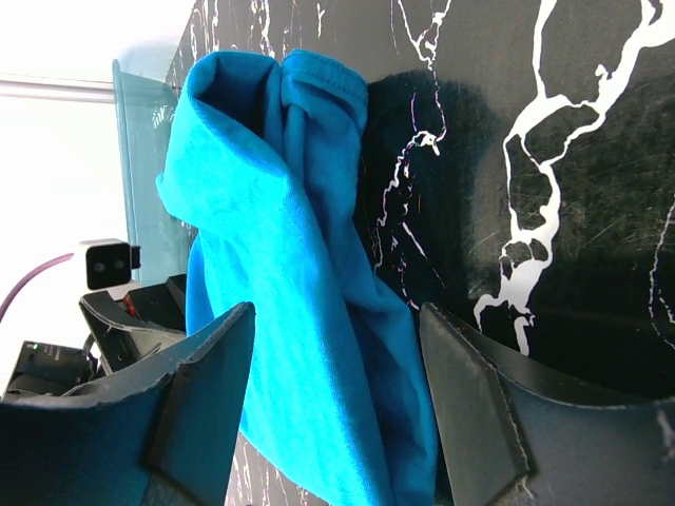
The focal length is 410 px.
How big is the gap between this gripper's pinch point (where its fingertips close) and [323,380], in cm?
2.7

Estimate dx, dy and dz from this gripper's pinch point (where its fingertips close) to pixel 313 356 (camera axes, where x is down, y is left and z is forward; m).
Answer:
(0.018, 0.009, 0.007)

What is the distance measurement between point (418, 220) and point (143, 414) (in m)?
0.113

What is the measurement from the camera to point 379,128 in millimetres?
169

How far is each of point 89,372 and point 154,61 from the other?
0.471 meters

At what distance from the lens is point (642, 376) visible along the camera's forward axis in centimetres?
9.1

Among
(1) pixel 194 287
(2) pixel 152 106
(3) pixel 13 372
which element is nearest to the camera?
(1) pixel 194 287

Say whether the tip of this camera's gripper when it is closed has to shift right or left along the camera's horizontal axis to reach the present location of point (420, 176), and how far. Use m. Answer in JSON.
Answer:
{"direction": "right", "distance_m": 0.030}

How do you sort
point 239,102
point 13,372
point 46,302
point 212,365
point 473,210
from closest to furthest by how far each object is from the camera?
point 212,365 → point 473,210 → point 239,102 → point 13,372 → point 46,302

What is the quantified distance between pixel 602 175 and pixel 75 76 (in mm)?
804

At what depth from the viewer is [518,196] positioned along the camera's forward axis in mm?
115

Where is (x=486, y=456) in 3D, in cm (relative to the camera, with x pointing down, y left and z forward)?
(4.1, -3.0, 8.4)

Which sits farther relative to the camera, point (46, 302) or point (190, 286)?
point (46, 302)

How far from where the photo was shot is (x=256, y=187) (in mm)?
154

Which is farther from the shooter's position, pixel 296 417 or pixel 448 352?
pixel 296 417

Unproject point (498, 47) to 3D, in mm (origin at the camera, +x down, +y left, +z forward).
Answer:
(-59, -44, 115)

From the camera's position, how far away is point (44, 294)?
2.296ft

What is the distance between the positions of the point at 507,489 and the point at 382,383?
0.085 m

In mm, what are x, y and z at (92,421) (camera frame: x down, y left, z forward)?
(21, 32, 53)

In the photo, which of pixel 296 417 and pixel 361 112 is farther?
pixel 296 417

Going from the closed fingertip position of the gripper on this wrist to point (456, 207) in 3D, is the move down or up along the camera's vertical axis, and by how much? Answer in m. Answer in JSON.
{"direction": "up", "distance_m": 0.036}

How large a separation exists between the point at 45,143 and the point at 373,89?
28.64 inches

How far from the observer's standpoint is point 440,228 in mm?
144

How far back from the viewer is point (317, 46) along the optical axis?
0.686 ft

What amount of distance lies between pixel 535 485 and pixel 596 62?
90 mm

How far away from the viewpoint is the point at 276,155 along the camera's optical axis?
0.146m

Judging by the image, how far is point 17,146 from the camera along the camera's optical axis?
66.0 cm
